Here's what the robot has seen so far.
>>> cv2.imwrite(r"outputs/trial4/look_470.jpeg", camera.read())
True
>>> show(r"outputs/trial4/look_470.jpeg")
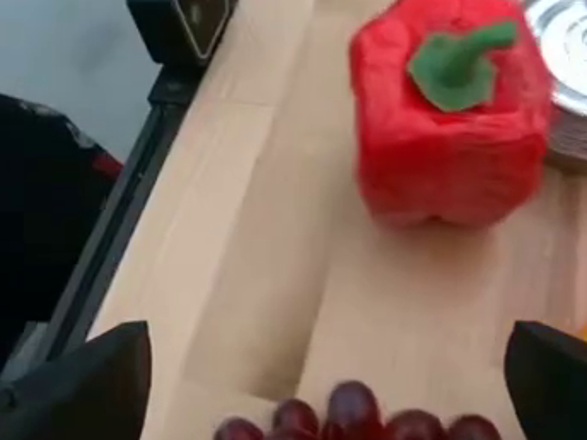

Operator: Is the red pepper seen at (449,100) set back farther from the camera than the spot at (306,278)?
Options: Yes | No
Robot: No
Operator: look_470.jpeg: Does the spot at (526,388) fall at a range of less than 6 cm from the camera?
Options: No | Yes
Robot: No
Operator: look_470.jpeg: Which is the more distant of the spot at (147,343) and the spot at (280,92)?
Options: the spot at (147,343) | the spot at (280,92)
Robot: the spot at (280,92)
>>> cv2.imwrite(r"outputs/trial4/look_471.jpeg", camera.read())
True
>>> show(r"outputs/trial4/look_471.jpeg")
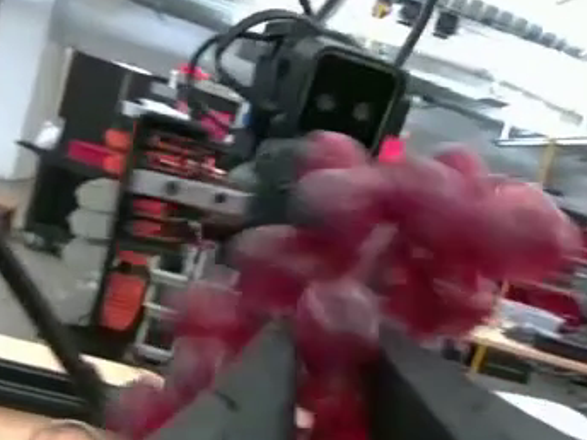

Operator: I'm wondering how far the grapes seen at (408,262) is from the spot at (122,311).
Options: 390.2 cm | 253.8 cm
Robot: 253.8 cm
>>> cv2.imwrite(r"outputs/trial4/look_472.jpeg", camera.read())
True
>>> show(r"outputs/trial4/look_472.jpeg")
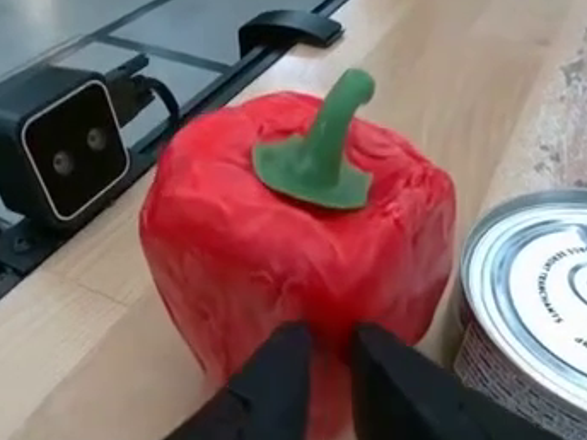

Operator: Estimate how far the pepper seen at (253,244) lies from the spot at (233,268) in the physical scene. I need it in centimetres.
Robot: 0.6 cm
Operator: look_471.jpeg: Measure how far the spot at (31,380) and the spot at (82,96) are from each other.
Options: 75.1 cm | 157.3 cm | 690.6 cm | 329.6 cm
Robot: 329.6 cm
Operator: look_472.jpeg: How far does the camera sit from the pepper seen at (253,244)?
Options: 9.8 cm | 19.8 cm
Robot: 9.8 cm
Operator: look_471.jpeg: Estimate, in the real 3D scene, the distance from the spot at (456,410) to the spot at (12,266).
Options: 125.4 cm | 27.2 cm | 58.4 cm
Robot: 58.4 cm
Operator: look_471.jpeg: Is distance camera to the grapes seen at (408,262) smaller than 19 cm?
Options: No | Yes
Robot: Yes
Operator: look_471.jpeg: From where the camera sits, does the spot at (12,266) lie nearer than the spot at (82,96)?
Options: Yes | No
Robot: Yes
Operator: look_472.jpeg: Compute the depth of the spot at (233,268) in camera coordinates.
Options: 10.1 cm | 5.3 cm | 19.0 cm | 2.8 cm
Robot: 10.1 cm
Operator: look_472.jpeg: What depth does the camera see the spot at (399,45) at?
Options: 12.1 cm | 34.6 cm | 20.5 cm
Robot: 34.6 cm
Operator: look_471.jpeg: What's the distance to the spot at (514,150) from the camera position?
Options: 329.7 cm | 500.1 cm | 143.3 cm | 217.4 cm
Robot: 500.1 cm
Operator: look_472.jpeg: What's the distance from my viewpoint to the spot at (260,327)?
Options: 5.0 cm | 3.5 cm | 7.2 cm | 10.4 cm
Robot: 10.4 cm
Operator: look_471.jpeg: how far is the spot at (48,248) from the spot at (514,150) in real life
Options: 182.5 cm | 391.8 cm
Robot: 391.8 cm
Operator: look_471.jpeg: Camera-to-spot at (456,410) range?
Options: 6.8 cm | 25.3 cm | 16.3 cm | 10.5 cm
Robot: 6.8 cm
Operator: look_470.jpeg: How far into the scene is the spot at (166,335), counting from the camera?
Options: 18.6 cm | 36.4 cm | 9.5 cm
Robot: 18.6 cm
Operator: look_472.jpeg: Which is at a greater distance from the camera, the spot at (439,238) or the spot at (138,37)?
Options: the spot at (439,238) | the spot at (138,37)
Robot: the spot at (138,37)
